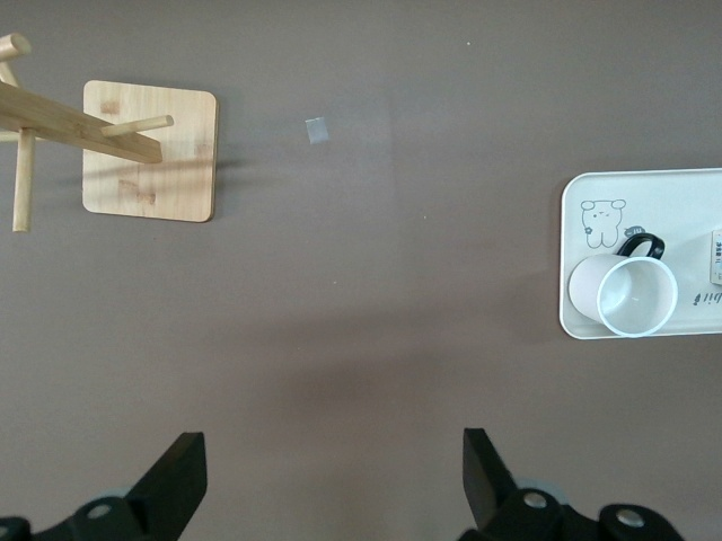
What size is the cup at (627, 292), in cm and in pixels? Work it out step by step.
True span ≈ 10.6 cm
Edge pixels: (608, 253), (647, 333)
Span in the image = √((647 - 608)² + (333 - 253)²) = 89 px
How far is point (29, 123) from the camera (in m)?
0.33
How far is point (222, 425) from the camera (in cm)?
59.5
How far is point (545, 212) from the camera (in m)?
0.57
